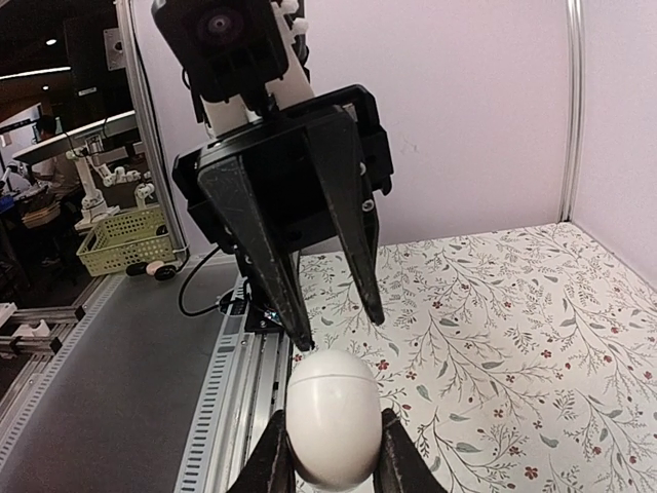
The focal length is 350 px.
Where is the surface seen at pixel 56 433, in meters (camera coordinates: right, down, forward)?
(-0.428, 0.297, 0.376)

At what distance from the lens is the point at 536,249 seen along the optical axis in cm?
68.5

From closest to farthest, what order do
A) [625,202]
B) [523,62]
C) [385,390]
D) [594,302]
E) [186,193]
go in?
1. [186,193]
2. [385,390]
3. [594,302]
4. [625,202]
5. [523,62]

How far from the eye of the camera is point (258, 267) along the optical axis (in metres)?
0.12

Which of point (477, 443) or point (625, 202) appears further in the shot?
point (625, 202)

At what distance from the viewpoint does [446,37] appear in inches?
24.98

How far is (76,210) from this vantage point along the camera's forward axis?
8.650 feet

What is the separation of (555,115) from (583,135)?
0.09 metres

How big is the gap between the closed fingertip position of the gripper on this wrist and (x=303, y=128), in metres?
0.11

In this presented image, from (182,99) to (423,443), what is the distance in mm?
775

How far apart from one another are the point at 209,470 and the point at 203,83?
0.42 m

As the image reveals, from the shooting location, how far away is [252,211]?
0.408ft

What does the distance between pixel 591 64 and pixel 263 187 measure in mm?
875

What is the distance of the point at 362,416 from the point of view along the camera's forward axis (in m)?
0.07

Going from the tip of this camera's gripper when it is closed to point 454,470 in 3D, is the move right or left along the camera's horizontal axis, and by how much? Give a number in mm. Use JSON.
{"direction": "right", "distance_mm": 137}

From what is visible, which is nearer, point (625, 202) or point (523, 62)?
point (625, 202)

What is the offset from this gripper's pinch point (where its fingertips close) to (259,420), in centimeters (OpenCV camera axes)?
(-9.4, 17.8, 32.0)

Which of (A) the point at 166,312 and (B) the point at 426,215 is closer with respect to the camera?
(A) the point at 166,312

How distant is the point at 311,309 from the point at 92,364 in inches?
17.00

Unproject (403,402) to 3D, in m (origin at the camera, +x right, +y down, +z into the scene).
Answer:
(0.096, 0.203, 0.414)

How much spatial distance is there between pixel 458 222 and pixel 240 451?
710 mm

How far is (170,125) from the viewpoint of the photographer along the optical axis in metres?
0.71

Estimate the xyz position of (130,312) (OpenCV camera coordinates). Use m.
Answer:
(-0.428, 0.146, 0.662)

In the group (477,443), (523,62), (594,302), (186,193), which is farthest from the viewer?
(523,62)

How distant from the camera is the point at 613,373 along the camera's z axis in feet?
1.20

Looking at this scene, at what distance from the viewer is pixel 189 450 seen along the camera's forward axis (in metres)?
0.37

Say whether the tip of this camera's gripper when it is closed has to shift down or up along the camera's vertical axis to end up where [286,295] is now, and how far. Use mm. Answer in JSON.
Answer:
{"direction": "up", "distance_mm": 36}
